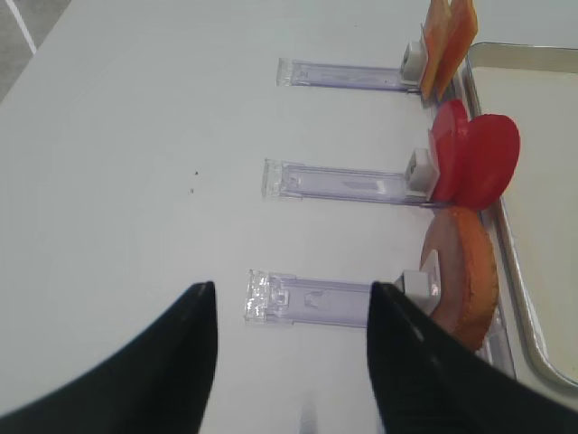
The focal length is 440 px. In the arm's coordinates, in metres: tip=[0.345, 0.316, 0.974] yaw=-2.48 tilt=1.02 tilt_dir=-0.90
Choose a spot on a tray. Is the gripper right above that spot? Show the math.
Tray: pixel (526, 83)
Spot straight below the gripper: (294, 424)
Error right in the picture ≈ 0.213 m
Error up in the picture ≈ 0.272 m
Picture right, in the arm's axes = (cos(yaw), sin(yaw)) = (cos(-2.48), sin(-2.48)) = (-0.789, -0.614)
Picture up, in the arm's axes = (-sin(yaw), cos(yaw)) = (0.614, -0.789)
Move = error right × picture right + error up × picture up = 0.213 × (-0.789, -0.614) + 0.272 × (0.614, -0.789) = (-0.001, -0.345) m
New position = tip + move = (0.345, 0.316) + (-0.001, -0.345) = (0.344, -0.029) m
Length of the move = √((-0.001)² + (-0.345)²) = 0.345 m
Lined up (within 0.02 m)? 0.345 ≥ 0.02, so no
